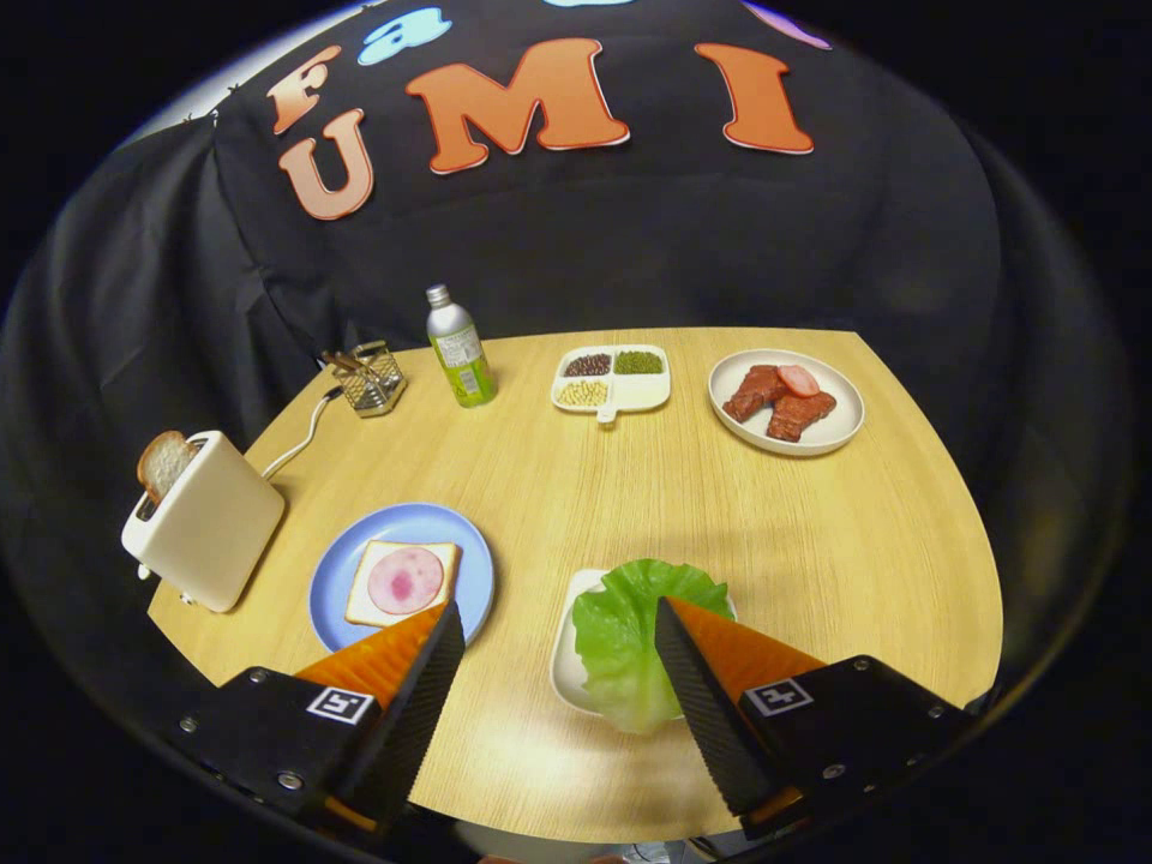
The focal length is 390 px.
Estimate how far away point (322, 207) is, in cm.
61.9
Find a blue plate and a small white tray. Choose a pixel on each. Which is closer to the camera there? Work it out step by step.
Blue plate: at (405, 523), depth ≈ 38.8 cm
Small white tray: at (639, 391), depth ≈ 48.2 cm
Depths: 38.8 < 48.2
Answer: blue plate
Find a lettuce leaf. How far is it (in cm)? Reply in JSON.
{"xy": [628, 688], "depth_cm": 20.0}
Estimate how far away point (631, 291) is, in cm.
63.3
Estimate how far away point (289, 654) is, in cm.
28.8
